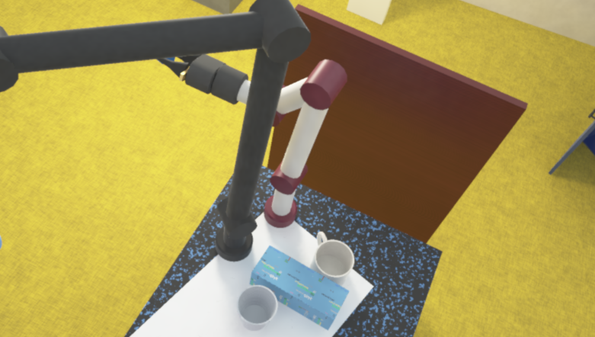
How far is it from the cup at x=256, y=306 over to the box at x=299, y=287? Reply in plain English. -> Between the cup at x=256, y=306 and the box at x=299, y=287, the distance is 0.11m.
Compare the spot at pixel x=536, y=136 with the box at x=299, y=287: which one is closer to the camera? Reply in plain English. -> In the depth comparison of the spot at pixel x=536, y=136 and the box at x=299, y=287, the closer one is the box at x=299, y=287.
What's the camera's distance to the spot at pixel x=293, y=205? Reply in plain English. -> The spot at pixel x=293, y=205 is at a depth of 1.32m.
